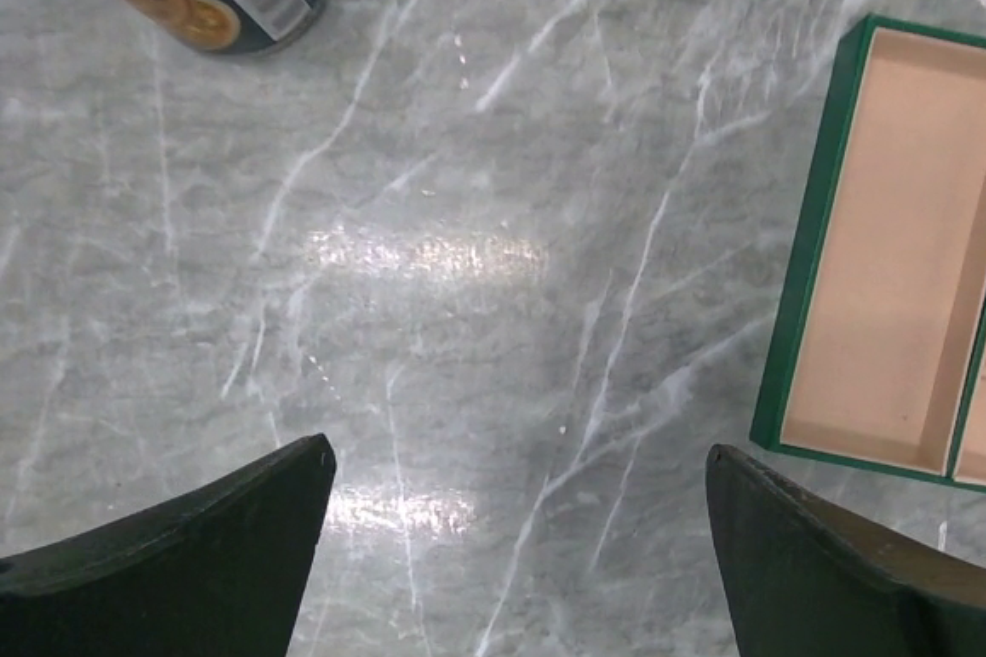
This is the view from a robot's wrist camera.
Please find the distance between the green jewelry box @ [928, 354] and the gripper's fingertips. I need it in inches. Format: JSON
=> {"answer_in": 7.4}
